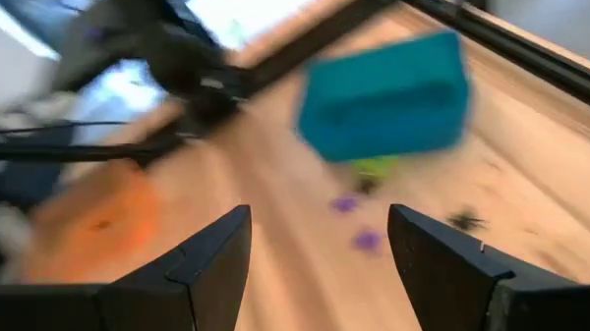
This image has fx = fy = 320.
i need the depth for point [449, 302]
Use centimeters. About 7.2 cm.
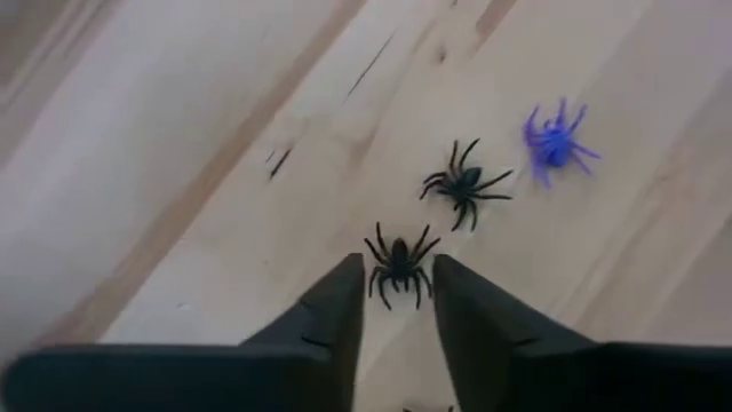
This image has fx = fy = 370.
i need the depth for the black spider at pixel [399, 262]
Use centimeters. About 14.2 cm.
